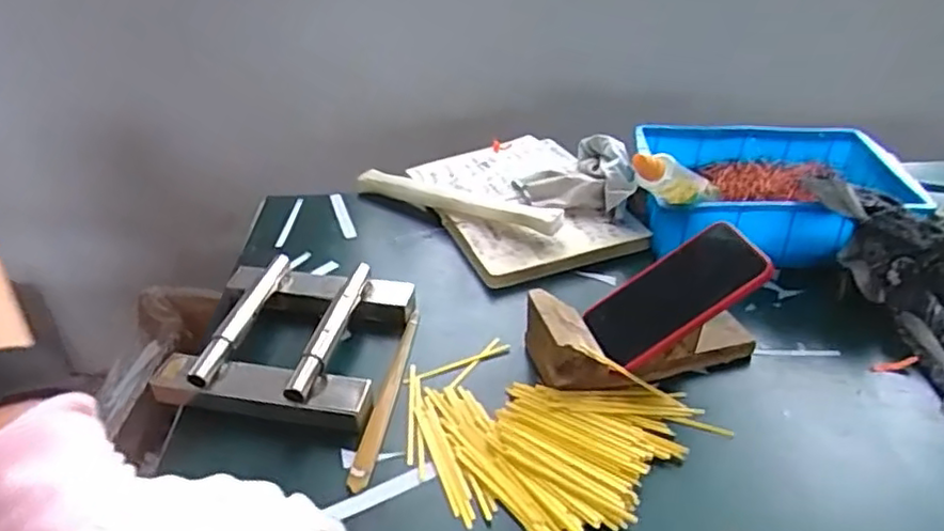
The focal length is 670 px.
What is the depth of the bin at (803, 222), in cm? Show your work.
Endpoints: (646, 198), (935, 203)
Real size ≈ 34.9 cm
Size in pixels = √((935 - 646)² + (203 - 198)²) = 289 px
Depth = focal length · real size / size in pixels = 670 · 34.9 / 289 = 80.9 cm
